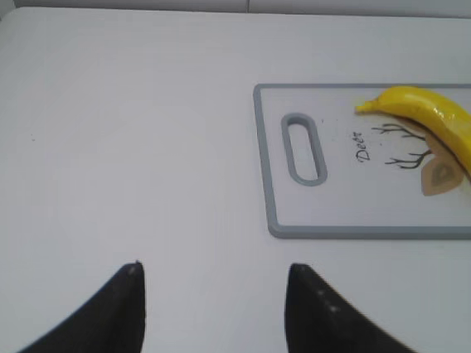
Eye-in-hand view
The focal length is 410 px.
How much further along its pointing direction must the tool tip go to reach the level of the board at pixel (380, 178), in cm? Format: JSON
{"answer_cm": 30.6}
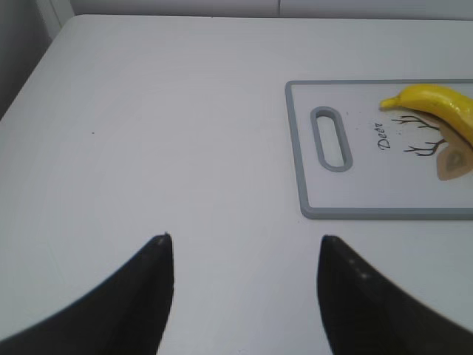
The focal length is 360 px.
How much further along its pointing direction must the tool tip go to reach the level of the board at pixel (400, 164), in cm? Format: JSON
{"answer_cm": 30.4}
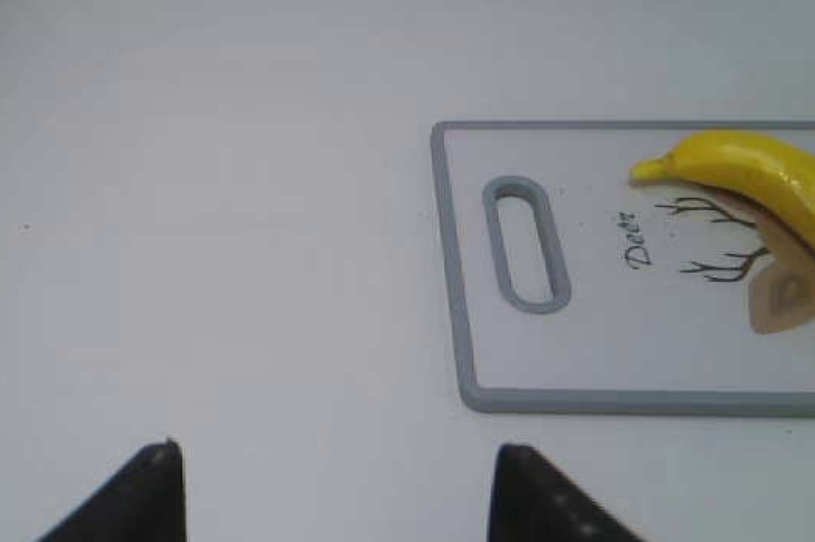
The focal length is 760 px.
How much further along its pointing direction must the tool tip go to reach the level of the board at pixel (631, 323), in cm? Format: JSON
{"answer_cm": 28.9}
